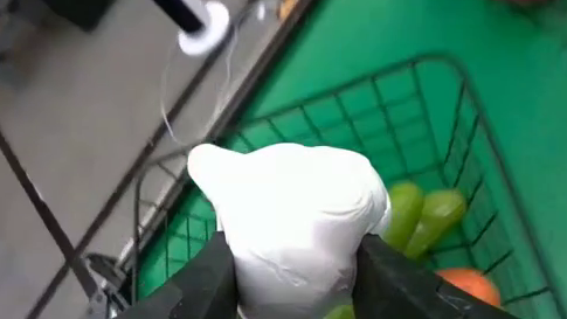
So how far away from us is the spot at pixel x=222, y=244 in this picture (millimetres)? Roughly is fine. Digits only.
93

Quick one: depth of the spot at pixel x=26, y=91 (millimetres)? Roughly is fine. Digits only.
2646

Distance, the spot at pixel x=170, y=265 to the spot at pixel x=453, y=172 (millimetres)? Roughly is fine. Digits only.
329

How far is the spot at pixel x=275, y=217 from where the picture was taken (millimetres)? Roughly is fine. Digits only.
95

the depth at the spot at pixel x=170, y=265 (millimetres)? Roughly is fine. Digits only.
447

